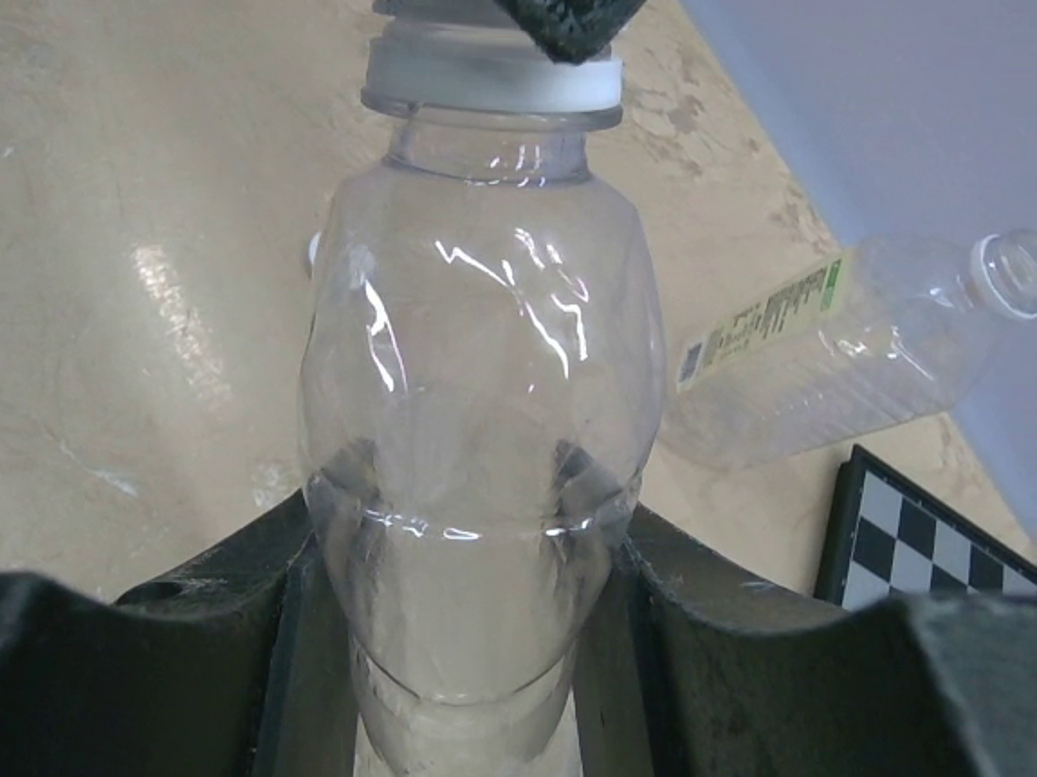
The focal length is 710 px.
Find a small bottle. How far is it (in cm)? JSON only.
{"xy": [875, 339], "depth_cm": 33.6}
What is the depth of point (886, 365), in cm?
33.9
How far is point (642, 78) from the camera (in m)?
0.591
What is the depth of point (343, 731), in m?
0.098
